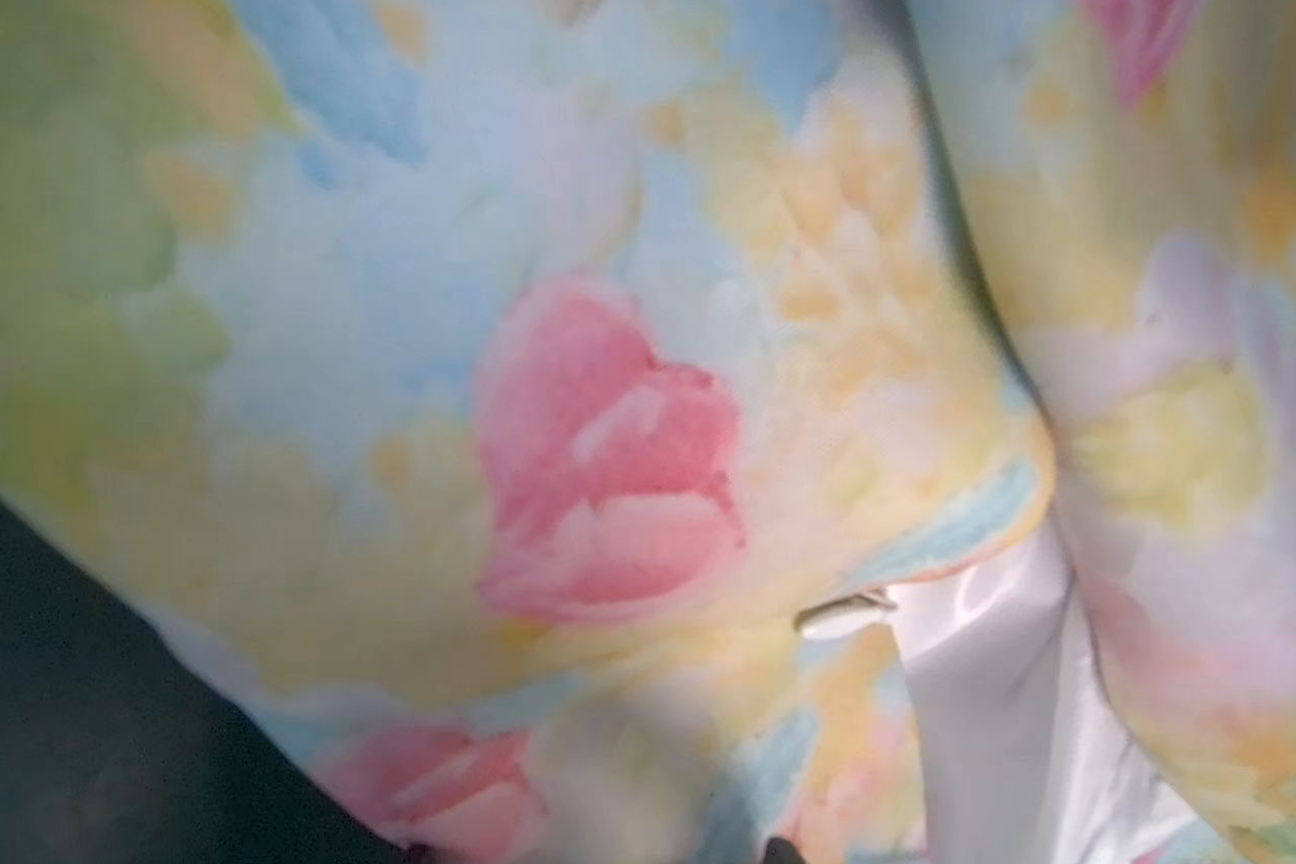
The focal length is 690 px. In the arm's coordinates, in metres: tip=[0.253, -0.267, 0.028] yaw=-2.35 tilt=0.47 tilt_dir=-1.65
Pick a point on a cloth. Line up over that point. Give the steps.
Cloth: pixel (376, 182)
Where the gripper would land: (602, 825)
Error right in the picture ≈ -0.026 m
Error up in the picture ≈ 0.075 m
Picture right, in the arm's axes = (cos(yaw), sin(yaw)) = (cos(-2.35), sin(-2.35)) = (-0.703, -0.711)
Picture up, in the arm's axes = (-sin(yaw), cos(yaw)) = (0.711, -0.703)
Move = error right * picture right + error up * picture up = -0.026 * (-0.703, -0.711) + 0.075 * (0.711, -0.703) = (0.072, -0.034) m
Target = tip + move = (0.253, -0.267) + (0.072, -0.034) = (0.325, -0.301) m
Distance to move = sqrt(0.072^2 + (-0.034)^2) = 0.080 m
Lined up to begin with (within 0.02 m)? 0.080 >= 0.02, so no
